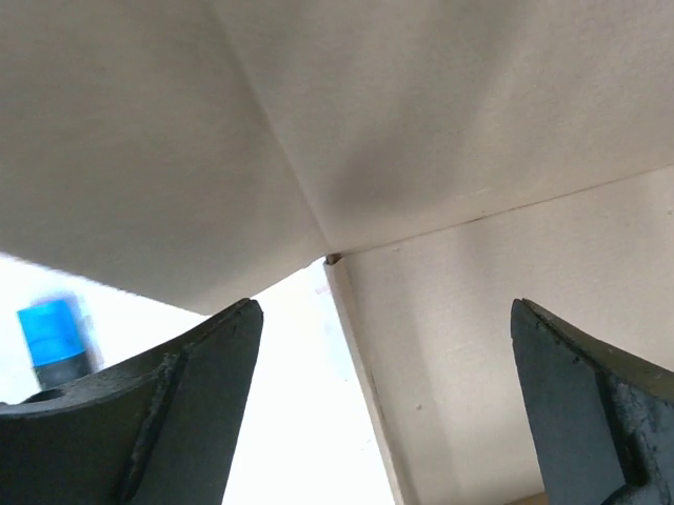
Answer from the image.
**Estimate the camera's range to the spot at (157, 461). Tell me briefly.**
3.4 inches, roughly.

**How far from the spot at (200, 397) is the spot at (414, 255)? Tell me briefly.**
Around 7.2 inches, point to point.

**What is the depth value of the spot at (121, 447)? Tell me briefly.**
About 3.0 inches from the camera.

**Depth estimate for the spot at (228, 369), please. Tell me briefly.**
4.8 inches or so.

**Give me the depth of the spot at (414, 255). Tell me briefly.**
Maybe 10.6 inches.

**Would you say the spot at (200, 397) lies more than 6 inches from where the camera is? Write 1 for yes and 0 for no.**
0

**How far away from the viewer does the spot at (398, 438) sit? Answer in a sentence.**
It's roughly 10.8 inches from the lens.

